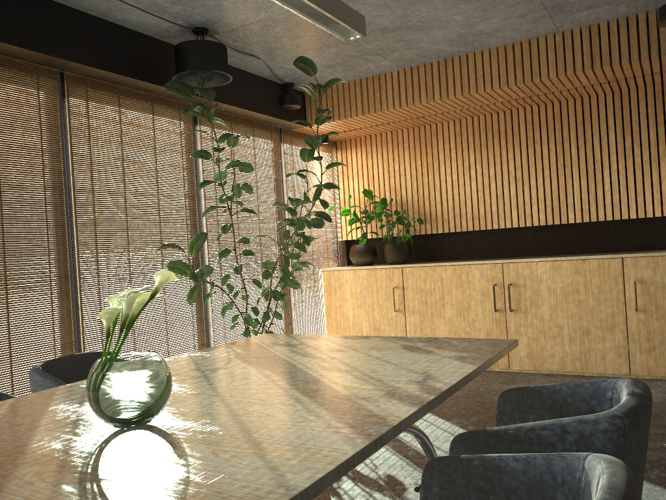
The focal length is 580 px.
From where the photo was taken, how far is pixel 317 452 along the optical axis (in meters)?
1.65

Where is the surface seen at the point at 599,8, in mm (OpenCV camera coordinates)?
(2371, -2146, 5123)

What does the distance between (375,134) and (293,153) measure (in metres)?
1.32

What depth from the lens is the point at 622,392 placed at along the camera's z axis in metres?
2.21

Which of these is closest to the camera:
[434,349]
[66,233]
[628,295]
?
[434,349]

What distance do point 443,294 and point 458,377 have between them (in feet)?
14.8

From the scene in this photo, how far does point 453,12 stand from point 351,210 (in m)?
3.60

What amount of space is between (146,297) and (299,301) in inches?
204

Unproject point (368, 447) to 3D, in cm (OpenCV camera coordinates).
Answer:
(10, 58, 169)

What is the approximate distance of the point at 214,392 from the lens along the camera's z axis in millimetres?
2476

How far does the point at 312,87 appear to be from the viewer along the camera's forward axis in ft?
18.3

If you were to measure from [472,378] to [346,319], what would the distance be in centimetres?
508

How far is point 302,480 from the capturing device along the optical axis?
1.46 m

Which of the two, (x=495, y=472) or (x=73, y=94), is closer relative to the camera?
(x=495, y=472)

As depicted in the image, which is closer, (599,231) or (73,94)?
(73,94)

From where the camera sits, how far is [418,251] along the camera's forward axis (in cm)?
791

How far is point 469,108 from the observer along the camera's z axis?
6.82 m

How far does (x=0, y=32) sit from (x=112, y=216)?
1.60m

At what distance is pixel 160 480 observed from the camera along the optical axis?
4.96 feet

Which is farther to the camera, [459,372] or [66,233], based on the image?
[66,233]

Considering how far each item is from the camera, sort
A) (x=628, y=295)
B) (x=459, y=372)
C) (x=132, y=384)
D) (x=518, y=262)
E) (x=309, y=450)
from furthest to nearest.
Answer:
(x=518, y=262)
(x=628, y=295)
(x=459, y=372)
(x=132, y=384)
(x=309, y=450)

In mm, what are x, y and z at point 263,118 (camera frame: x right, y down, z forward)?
(-805, -1508, 6638)

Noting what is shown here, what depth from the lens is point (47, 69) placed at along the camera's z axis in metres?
4.48
